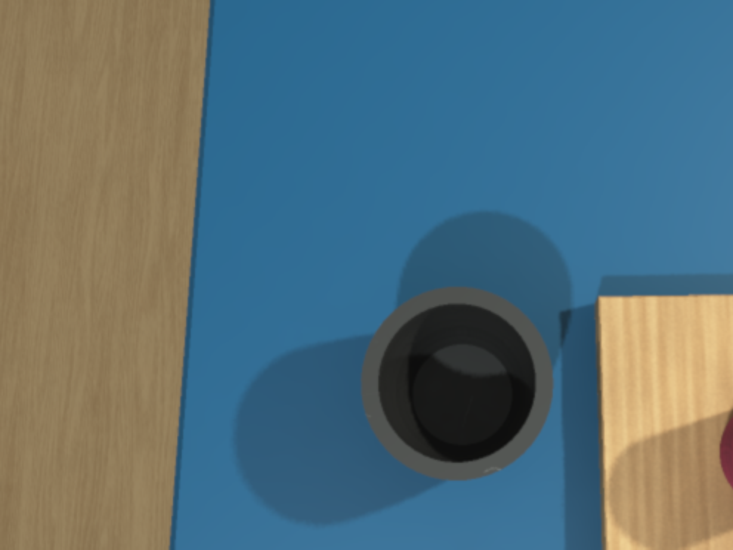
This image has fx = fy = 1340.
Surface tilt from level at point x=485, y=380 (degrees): 0
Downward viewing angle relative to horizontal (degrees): 80
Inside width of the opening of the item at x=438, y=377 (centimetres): 4
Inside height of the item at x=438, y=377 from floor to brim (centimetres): 5
